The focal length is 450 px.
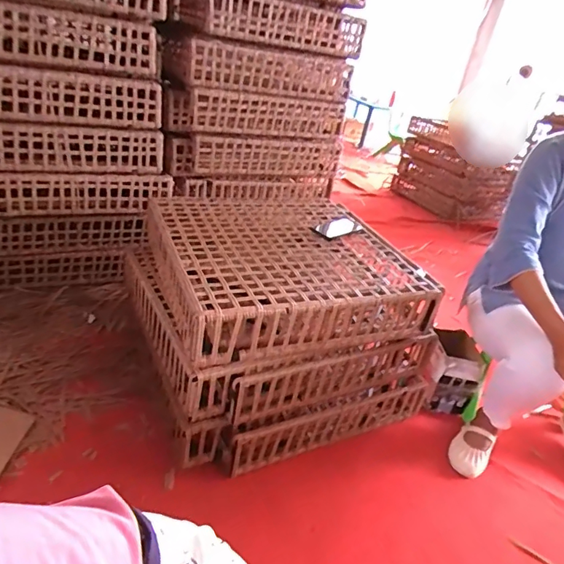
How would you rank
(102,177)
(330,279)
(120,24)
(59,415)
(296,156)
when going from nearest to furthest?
(330,279)
(59,415)
(120,24)
(102,177)
(296,156)

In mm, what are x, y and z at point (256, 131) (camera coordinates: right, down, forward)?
(-94, -557, 1666)

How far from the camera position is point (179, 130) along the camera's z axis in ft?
5.24

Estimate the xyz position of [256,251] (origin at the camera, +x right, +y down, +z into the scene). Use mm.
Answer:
(-65, -77, 1145)

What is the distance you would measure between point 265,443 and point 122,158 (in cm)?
103.1

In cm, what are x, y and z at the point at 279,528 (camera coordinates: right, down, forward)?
(-0.6, 55.1, 100.9)

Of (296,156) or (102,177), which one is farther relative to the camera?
(296,156)

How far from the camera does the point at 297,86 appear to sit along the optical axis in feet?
5.33

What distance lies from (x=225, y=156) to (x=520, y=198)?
3.284ft

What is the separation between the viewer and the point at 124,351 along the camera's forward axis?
1.45 meters

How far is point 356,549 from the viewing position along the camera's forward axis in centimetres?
98.9

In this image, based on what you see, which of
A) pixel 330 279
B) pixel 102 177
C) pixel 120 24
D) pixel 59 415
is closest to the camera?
pixel 330 279

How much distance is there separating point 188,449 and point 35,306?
32.06 inches

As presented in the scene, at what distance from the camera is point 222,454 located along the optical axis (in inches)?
44.57

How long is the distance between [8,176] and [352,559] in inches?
54.67

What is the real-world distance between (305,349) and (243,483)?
0.36 m

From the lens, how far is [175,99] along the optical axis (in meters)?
1.61

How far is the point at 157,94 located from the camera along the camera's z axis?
4.900ft

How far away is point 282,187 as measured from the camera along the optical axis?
1872 millimetres

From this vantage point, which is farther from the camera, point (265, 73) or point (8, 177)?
point (265, 73)

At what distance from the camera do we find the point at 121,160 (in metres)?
1.51

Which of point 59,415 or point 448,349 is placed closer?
point 59,415

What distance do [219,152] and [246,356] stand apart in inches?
36.83
